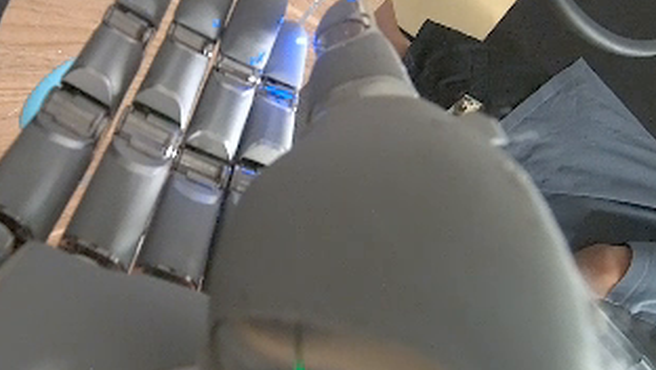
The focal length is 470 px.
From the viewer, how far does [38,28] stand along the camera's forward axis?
0.243 meters

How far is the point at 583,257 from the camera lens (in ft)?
3.612

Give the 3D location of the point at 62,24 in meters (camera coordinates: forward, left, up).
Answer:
(0.255, 0.163, 0.092)

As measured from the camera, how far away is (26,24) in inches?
9.17

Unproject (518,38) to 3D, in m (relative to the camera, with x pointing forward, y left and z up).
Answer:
(1.770, -0.602, 0.456)

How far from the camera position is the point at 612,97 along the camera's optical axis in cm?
116.8

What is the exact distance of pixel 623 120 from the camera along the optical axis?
113.2cm

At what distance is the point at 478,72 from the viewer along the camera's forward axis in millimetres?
1127

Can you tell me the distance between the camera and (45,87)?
28.4 cm

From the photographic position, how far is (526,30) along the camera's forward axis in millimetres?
1766

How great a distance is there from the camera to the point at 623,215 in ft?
3.551

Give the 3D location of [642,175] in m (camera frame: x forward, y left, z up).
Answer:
(1.086, -0.573, 0.021)
